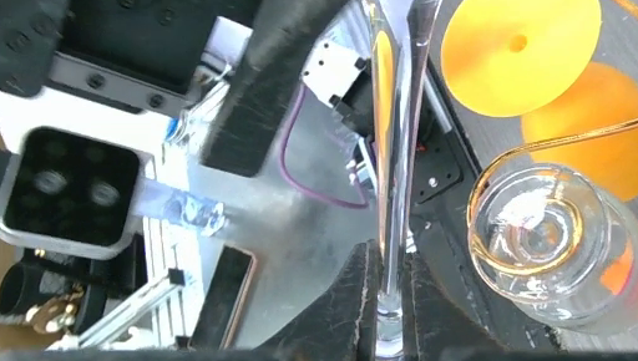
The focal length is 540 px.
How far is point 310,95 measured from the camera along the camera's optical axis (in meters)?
0.853

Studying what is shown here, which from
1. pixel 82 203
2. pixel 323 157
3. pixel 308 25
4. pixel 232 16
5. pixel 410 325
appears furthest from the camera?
pixel 323 157

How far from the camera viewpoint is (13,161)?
0.207 metres

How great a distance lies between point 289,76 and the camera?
16.5 cm

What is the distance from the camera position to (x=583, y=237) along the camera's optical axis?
187 mm

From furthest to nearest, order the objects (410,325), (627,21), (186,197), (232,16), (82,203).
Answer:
(186,197) → (627,21) → (82,203) → (232,16) → (410,325)

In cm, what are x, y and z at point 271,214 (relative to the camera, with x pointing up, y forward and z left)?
(-5.1, 82.3, 6.8)

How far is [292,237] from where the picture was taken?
0.780 meters

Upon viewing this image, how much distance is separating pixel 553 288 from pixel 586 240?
2.2 centimetres

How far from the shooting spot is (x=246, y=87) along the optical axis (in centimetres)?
17.4

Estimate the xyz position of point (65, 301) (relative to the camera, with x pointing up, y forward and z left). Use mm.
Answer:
(-313, 1478, 640)

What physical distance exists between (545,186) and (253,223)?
672 millimetres

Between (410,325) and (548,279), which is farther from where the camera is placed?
(548,279)

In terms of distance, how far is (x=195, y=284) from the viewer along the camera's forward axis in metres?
0.890

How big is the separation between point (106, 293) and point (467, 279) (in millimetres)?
1105

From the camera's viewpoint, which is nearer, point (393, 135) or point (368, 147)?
point (393, 135)

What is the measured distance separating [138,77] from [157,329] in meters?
0.796

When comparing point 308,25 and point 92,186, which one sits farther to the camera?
point 92,186

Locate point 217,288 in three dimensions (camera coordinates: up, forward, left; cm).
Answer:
(-16.1, 83.0, 14.8)

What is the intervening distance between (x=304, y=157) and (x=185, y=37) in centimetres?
62.1

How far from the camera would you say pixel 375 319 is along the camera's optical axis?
96 mm

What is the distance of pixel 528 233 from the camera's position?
200 mm

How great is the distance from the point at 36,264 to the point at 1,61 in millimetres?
1228
